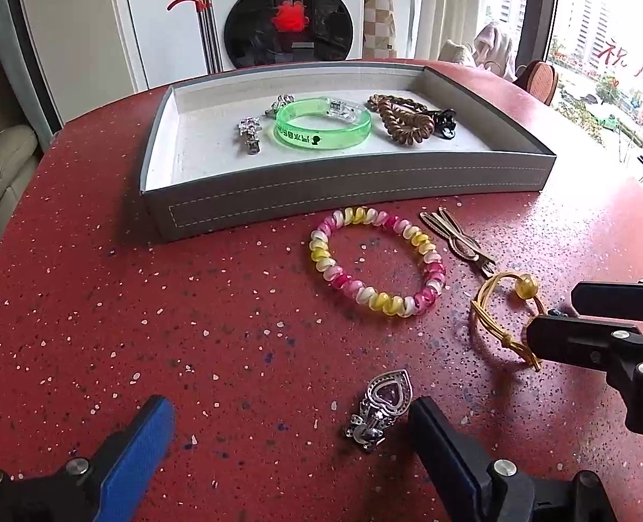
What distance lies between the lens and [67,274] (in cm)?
16.0

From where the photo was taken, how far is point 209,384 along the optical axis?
120mm

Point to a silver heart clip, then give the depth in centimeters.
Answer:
(379,409), 11.0 centimeters

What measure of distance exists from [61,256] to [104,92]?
0.862 meters

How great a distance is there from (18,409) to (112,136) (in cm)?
29.2

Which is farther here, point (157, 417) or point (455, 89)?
point (455, 89)

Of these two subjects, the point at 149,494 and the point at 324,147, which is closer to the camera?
the point at 149,494

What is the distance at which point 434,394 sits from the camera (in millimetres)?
120

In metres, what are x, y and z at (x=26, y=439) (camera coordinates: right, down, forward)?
(-0.141, 0.080, 0.092)

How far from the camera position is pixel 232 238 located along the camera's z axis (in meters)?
0.175

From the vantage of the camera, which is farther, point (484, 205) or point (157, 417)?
point (484, 205)

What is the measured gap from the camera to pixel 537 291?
0.148m

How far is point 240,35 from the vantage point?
976 mm

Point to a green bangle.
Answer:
(322, 122)

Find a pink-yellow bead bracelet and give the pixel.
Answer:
(377, 261)

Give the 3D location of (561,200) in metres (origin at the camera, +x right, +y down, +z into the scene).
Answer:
(0.207, -0.060, 0.226)

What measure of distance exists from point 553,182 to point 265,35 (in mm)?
1157

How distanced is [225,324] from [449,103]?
0.327 m

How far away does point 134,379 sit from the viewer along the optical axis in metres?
0.119

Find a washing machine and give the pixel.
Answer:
[291,4]

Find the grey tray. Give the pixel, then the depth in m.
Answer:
(339, 193), 0.182 m

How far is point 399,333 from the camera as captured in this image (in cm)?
13.9
